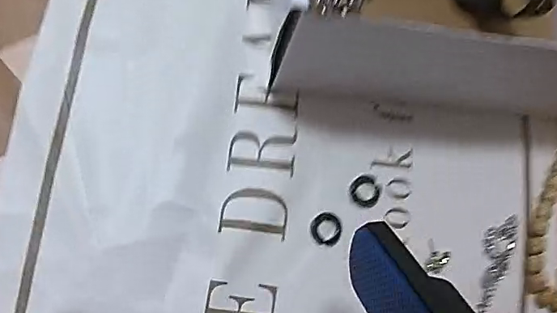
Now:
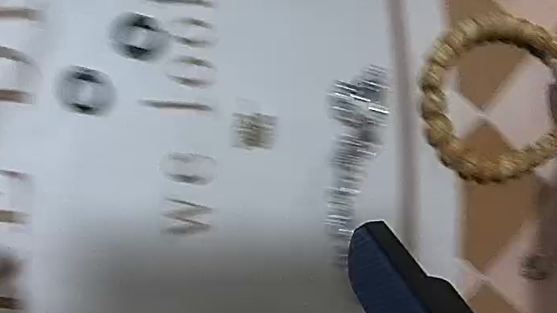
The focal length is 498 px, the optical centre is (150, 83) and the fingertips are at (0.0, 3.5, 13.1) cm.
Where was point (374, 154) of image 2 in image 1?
[507, 278]
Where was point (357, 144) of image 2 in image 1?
[498, 272]
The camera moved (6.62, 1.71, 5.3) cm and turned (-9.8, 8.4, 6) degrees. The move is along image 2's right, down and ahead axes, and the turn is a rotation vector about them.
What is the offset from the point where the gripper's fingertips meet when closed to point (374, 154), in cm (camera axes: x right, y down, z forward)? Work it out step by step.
Match in image 1: (507, 278)
Lens distortion: too large to triangulate
Estimated depth ≈ 14.9 cm
Right of the camera ≈ 7.3 cm
Down from the camera ≈ 2.3 cm
From the fingertips = (right, down, depth) - fingertips = (7.3, 2.3, 14.9) - (0.0, 3.5, 13.1) = (7.3, -1.2, 1.8) cm
Would closing now pinch that exact spot? no
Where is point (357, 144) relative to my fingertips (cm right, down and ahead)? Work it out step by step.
Match in image 1: (498, 272)
Lens distortion: too large to triangulate
Estimated depth ≈ 15.0 cm
Right of the camera ≈ 6.7 cm
Down from the camera ≈ 1.9 cm
From the fingertips = (right, down, depth) - fingertips = (6.7, 1.9, 15.0) - (0.0, 3.5, 13.1) = (6.7, -1.6, 1.9) cm
Would closing now pinch that exact spot? no
